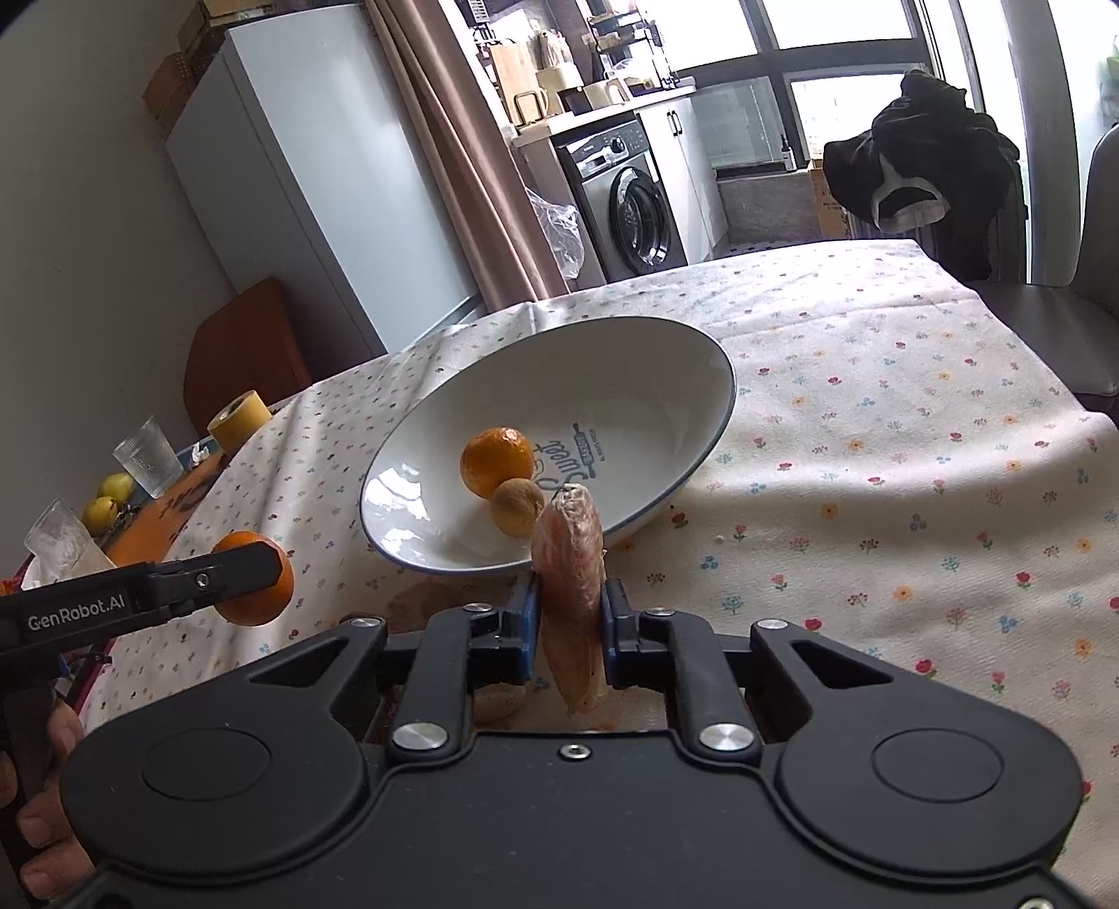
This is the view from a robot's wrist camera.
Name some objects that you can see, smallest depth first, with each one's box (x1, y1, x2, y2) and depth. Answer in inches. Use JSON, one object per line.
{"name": "yellow fruit", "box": [490, 478, 545, 538], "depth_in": 9.3}
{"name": "white bowl", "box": [360, 317, 735, 575], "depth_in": 11.7}
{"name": "yellow tape roll", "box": [207, 391, 271, 457], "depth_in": 20.7}
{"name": "clear plastic cup", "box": [114, 417, 185, 499], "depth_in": 22.2}
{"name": "black jacket", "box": [824, 71, 1020, 280], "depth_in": 27.2}
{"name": "gray cabinet", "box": [167, 5, 479, 378], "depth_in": 31.4}
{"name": "brown chair", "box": [183, 278, 312, 436], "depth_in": 40.9}
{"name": "pink curtain", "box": [366, 0, 567, 311], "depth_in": 48.1}
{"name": "black washing machine", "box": [556, 120, 687, 282], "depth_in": 66.6}
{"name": "gray cabinet", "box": [638, 97, 727, 264], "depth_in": 78.2}

